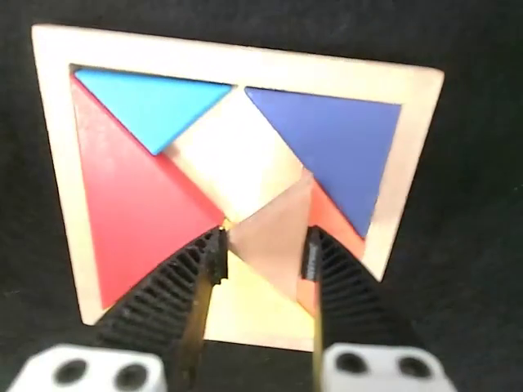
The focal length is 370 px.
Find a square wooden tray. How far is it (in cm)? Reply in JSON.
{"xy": [244, 59], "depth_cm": 11.2}
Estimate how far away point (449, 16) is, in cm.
10.8
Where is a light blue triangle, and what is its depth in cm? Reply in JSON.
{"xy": [151, 103], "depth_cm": 11.8}
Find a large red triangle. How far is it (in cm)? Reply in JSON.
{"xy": [134, 211], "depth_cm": 13.4}
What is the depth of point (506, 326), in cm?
16.1
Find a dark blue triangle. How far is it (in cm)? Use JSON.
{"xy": [338, 142], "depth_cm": 12.0}
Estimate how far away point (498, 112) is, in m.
0.12
